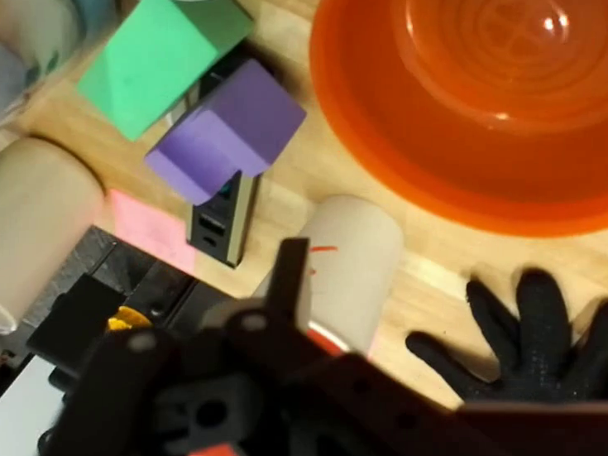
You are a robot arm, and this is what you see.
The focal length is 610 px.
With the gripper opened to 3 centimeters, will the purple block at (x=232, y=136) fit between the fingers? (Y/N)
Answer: N
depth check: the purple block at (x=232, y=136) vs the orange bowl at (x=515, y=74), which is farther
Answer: the purple block
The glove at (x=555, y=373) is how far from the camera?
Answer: ~37.1 centimeters
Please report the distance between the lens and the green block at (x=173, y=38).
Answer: ~26.0 centimeters
